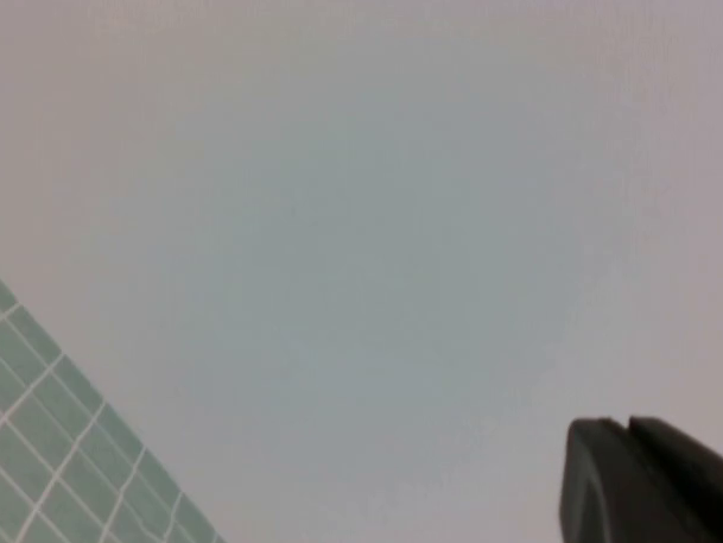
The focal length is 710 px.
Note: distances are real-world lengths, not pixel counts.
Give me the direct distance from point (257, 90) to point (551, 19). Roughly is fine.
19 centimetres.
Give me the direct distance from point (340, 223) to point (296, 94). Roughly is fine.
10 centimetres.
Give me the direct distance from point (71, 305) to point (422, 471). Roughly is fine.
32 centimetres.
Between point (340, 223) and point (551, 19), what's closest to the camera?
Point (551, 19).
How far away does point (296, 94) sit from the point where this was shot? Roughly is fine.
48 centimetres.
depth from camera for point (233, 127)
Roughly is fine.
50 centimetres.
